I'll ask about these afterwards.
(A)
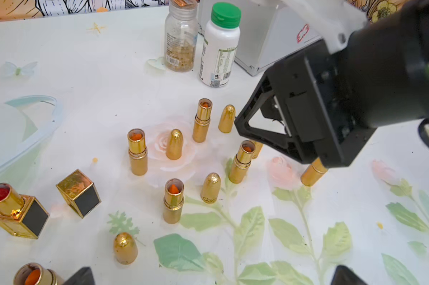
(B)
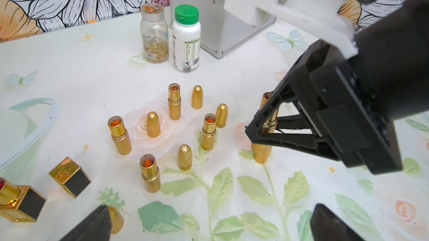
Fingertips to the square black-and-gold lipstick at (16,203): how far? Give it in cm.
22.0 centimetres
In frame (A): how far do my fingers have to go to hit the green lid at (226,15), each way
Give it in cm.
right: 1.3 centimetres / up: 8.7 centimetres / forward: 29.3 centimetres
